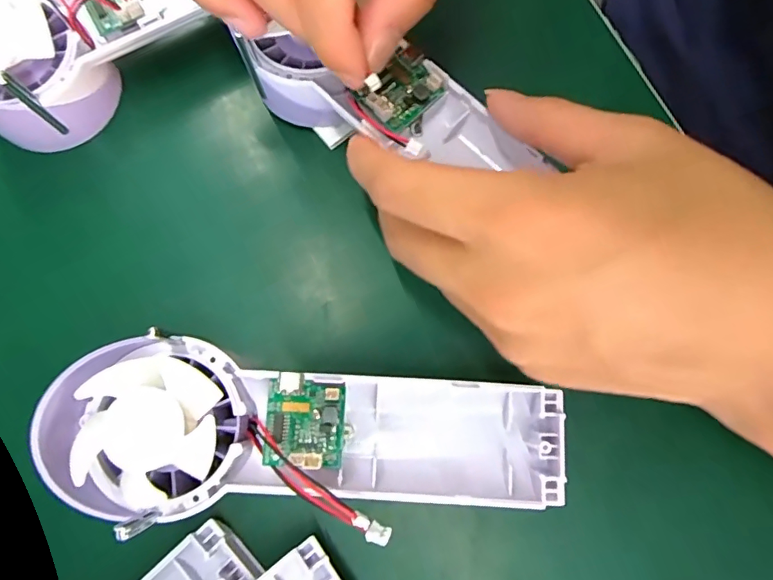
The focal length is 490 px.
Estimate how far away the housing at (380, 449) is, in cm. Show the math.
Edges: (29, 433), (564, 439)
Real span ≈ 18.9 cm
Apparent span = √((564 − 29)² + (439 − 433)²) = 535 px
Distance = focal length × real span ÷ apparent span = 490 × 18.9 ÷ 535 = 17.3 cm
